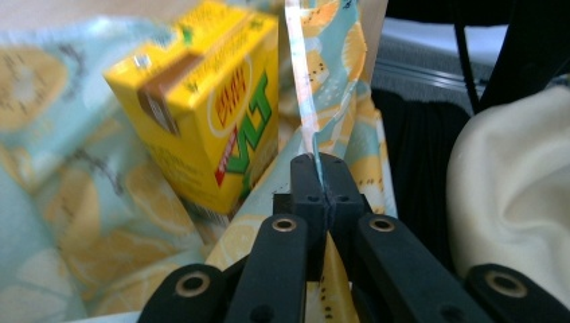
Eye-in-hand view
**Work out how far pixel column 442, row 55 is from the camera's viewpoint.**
126.7 centimetres

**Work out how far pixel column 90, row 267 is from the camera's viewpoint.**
16.5 centimetres

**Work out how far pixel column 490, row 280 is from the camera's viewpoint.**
5.5 centimetres

